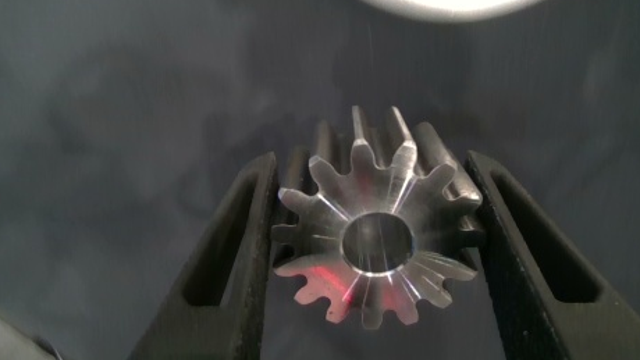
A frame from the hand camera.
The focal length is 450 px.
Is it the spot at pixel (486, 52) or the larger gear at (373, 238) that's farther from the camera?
The spot at pixel (486, 52)
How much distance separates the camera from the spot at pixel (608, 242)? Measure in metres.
About 0.20 metres
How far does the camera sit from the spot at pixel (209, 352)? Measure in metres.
About 0.07 metres
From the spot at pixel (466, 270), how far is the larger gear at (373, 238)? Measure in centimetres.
About 2 centimetres
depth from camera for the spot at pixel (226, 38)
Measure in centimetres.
About 17 centimetres
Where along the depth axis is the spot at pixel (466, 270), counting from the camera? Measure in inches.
About 4 inches
